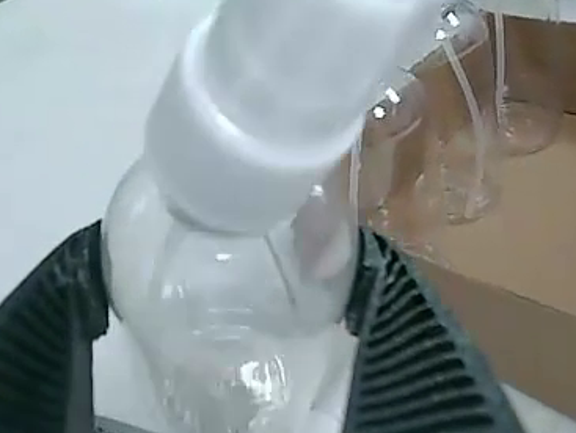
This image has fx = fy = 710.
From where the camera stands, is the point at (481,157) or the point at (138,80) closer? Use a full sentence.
Weighing the point at (481,157) against the point at (138,80) for camera distance, the nearer is the point at (481,157).

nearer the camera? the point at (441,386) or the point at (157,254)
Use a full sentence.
Checking the point at (441,386) against the point at (157,254), the one with less depth is the point at (441,386).

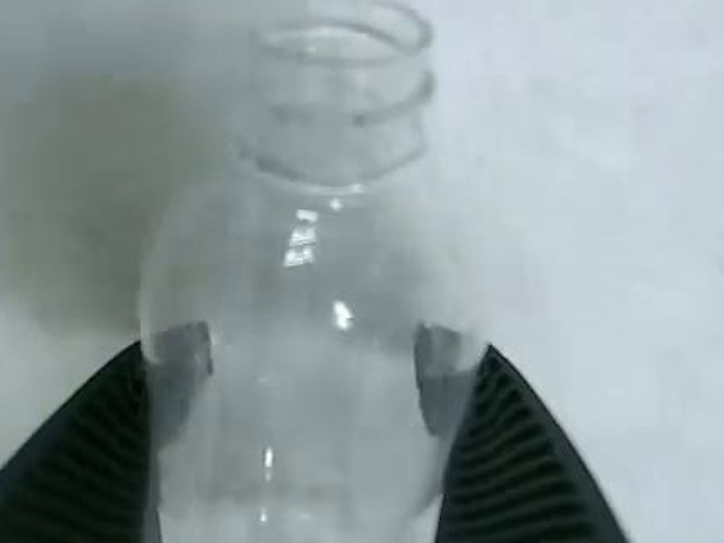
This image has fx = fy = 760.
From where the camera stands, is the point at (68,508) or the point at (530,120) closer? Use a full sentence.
Weighing the point at (68,508) against the point at (530,120) for camera distance, the nearer is the point at (68,508).

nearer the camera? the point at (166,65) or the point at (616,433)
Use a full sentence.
Checking the point at (166,65) against the point at (616,433), the one with less depth is the point at (166,65).

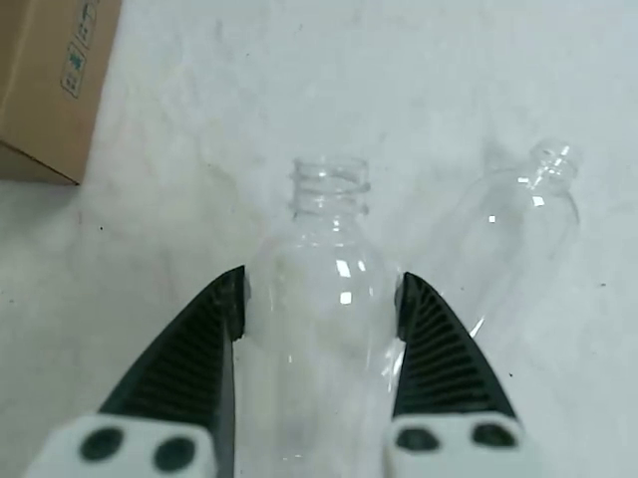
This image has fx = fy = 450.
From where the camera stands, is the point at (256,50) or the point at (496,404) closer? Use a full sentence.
Weighing the point at (256,50) against the point at (496,404) for camera distance, the nearer is the point at (496,404).

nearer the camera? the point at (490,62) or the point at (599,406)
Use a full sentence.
Checking the point at (490,62) against the point at (599,406), the one with less depth is the point at (599,406).

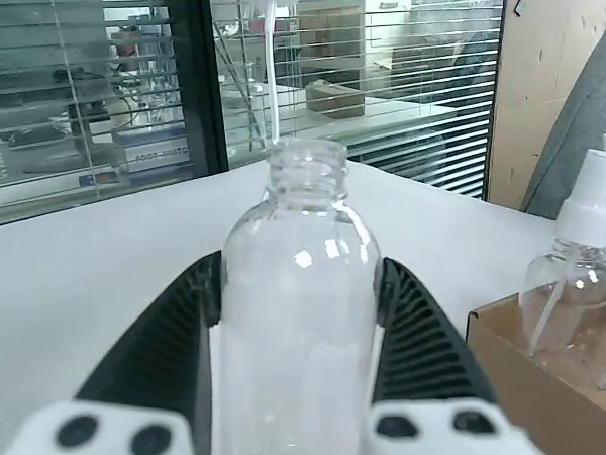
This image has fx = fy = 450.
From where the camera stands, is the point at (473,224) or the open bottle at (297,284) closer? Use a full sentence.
Weighing the point at (473,224) against the open bottle at (297,284) for camera distance, the nearer is the open bottle at (297,284).

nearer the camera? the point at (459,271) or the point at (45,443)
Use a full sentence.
Checking the point at (459,271) against the point at (45,443), the one with less depth is the point at (45,443).

